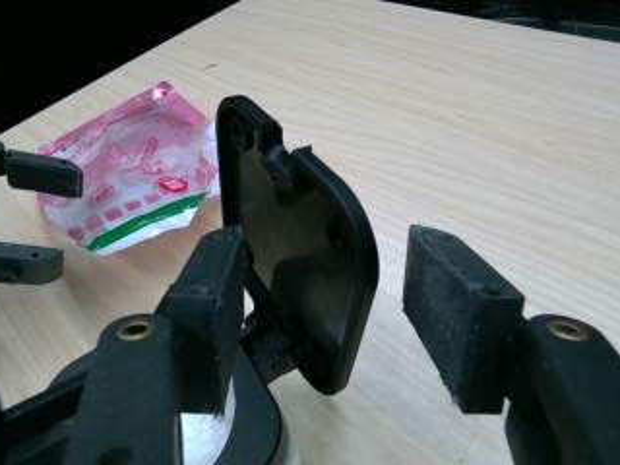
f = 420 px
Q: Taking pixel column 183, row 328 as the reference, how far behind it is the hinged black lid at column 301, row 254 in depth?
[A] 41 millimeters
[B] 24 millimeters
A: A
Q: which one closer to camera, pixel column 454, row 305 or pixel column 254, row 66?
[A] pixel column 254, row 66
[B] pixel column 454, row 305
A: B
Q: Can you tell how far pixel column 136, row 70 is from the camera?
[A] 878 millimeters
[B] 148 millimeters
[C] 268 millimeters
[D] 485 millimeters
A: D
